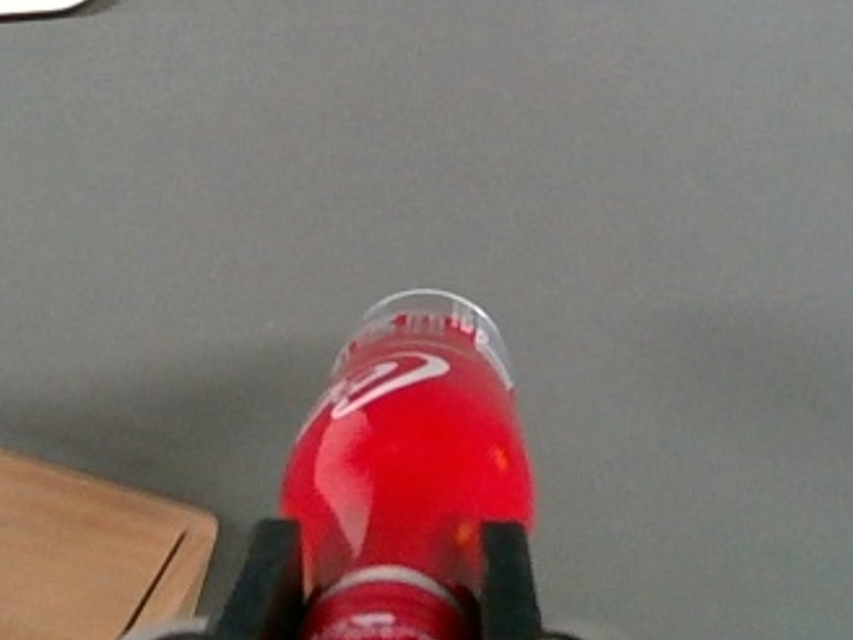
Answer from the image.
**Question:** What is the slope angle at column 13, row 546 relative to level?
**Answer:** 87°

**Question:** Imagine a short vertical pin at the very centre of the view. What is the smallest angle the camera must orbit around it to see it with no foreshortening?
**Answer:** 74°

